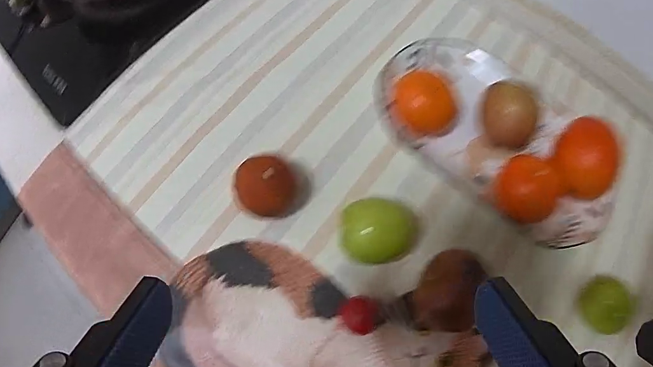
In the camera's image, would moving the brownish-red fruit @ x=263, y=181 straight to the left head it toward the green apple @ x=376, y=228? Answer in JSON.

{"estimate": "no"}

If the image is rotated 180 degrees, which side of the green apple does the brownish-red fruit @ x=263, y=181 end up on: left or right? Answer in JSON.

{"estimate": "right"}

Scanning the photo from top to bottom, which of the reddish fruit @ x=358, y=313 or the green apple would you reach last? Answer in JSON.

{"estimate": "the reddish fruit"}

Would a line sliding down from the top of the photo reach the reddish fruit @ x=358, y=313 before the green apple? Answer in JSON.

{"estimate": "no"}

